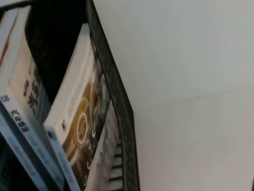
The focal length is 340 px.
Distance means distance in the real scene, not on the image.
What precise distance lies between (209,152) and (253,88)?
16.5 cm

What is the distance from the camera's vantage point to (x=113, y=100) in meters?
0.517

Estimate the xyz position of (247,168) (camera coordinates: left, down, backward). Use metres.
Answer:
(-0.186, 0.112, -0.528)

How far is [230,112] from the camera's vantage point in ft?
2.027

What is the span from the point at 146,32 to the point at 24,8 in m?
0.191

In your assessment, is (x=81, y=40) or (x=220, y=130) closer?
(x=81, y=40)

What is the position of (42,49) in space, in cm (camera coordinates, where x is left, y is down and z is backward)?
(12.3, -6.7, -51.1)

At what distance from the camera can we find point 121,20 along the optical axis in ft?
1.816

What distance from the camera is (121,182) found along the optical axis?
1.703ft

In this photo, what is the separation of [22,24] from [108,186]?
262 mm

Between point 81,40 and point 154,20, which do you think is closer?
point 81,40

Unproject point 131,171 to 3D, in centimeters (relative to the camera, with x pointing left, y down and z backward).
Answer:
(-0.7, 11.1, -50.5)

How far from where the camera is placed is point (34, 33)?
49.7 cm

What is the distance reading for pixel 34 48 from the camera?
48.4 centimetres

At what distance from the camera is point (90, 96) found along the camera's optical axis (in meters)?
0.448

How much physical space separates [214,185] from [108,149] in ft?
0.561

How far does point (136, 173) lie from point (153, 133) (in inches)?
4.22

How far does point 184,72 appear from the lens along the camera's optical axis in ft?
2.047

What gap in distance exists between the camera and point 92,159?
45.3 centimetres

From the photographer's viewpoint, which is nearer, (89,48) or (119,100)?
(89,48)

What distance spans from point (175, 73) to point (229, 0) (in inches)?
6.15
